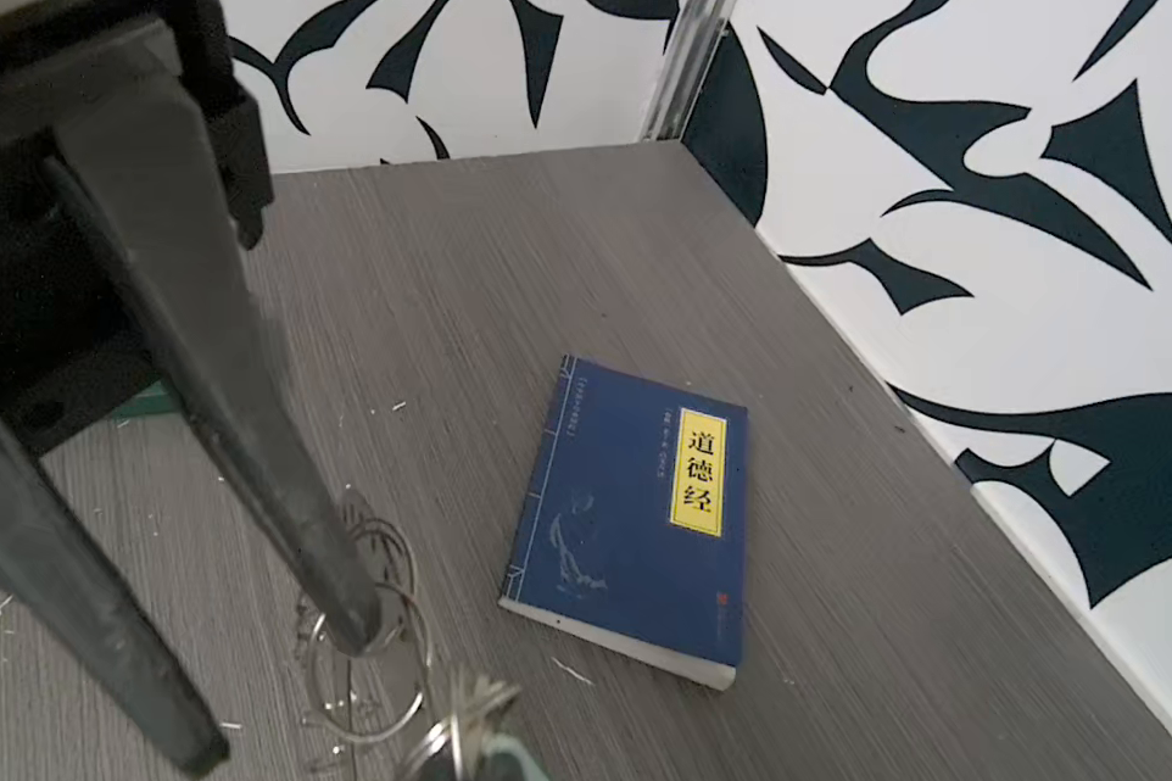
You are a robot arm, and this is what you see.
- the blue book at pixel (636,518), width
Answer in cm.
- approximately 13.1 cm
- Find the depth of the blue book at pixel (636,518). Answer in cm.
- approximately 48.8 cm
